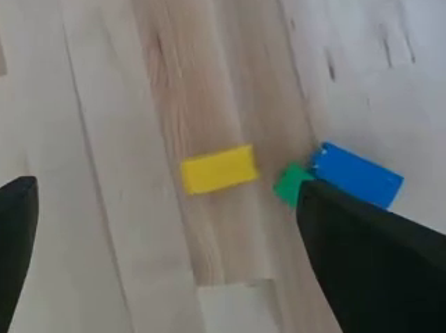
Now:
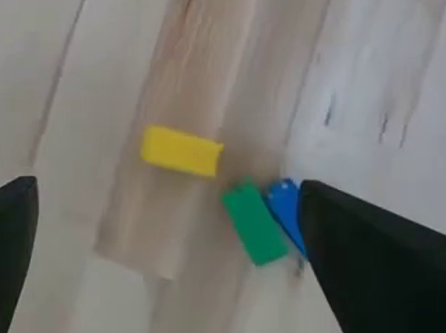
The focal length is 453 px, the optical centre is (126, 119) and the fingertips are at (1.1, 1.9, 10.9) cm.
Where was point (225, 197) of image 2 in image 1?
[276, 186]
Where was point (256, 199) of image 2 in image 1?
[302, 175]
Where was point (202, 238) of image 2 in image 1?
[279, 229]
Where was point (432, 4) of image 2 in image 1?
out of view
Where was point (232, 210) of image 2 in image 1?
[288, 196]
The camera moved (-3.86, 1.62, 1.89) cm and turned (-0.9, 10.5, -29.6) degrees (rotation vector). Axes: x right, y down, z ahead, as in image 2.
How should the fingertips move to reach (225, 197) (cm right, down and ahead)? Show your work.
Match in image 1: (276, 186)
Lens distortion: small
Corrected for the turn = (276, 186) rotated by (0.9, -10.5, 29.6) degrees = (143, 219)
Shift in x = 143 − 225 = -82 px
Pixels from centre = 143 − 126 = 17 px
Depth = (focal length × move right − pixels from centre × move ahead) ÷ shift = (453 × (-3.86) − 17 × 1.89) ÷ (-82) = (-1748.58 − 32.13) ÷ (-82) = -1780.71 ÷ (-82) = 21.7 cm
Right of the camera = (x − centre x) × depth ÷ focal length = (225 − 126) × 21.7 ÷ 453 = 4.7 cm
Down from the camera = (y − centre y) × depth ÷ focal length = (197 − 119) × 21.7 ÷ 453 = 3.7 cm
Offset = (right, down, depth) − fingertips = (4.7, 3.7, 21.7) − (1.1, 1.9, 10.9) = (3.6, 1.8, 10.8) cm
Would closing now pinch that exact spot? no
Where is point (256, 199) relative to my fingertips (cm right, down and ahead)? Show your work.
Match in image 1: (302, 175)
Lens distortion: small
Corrected for the turn = (302, 175) rotated by (0.9, -10.5, 29.6) degrees = (169, 221)
Shift in x = 169 − 256 = -87 px
Pixels from centre = 169 − 126 = 43 px
Depth = (focal length × move right − pixels from centre × move ahead) ÷ shift = (453 × (-3.86) − 43 × 1.89) ÷ (-87) = (-1748.58 − 81.27) ÷ (-87) = -1829.85 ÷ (-87) = 21.0 cm
Right of the camera = (x − centre x) × depth ÷ focal length = (256 − 126) × 21.0 ÷ 453 = 6.0 cm
Down from the camera = (y − centre y) × depth ÷ focal length = (199 − 119) × 21.0 ÷ 453 = 3.7 cm
Offset = (right, down, depth) − fingertips = (6.0, 3.7, 21.0) − (1.1, 1.9, 10.9) = (4.9, 1.8, 10.1) cm
Would closing now pinch that exact spot? no
